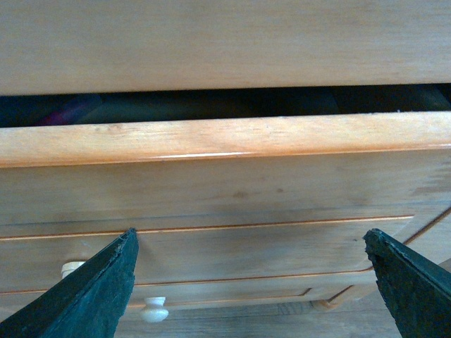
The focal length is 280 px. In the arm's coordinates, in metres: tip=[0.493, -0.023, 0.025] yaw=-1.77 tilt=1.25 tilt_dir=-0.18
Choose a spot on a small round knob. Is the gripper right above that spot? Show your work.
Small round knob: pixel (153, 313)
Where the gripper would land: (247, 235)
Gap right in the image: about -0.073 m
Gap up in the image: about 0.016 m, after correcting for the viewing angle (in raw pixels, the point is below the landing spot)
Image right, in the arm's axes = (cos(yaw), sin(yaw)) = (cos(-1.77), sin(-1.77)) = (-0.198, -0.980)
Image up, in the arm's axes = (-sin(yaw), cos(yaw)) = (0.980, -0.198)
Move = gap right * image right + gap up * image up = -0.073 * (-0.198, -0.980) + 0.016 * (0.980, -0.198) = (0.030, 0.068) m
Goal = tip + move = (0.493, -0.023) + (0.030, 0.068) = (0.523, 0.045) m
Distance to move = sqrt(0.030^2 + 0.068^2) = 0.074 m
Lined up (within 0.02 m)? 0.074 >= 0.02, so no
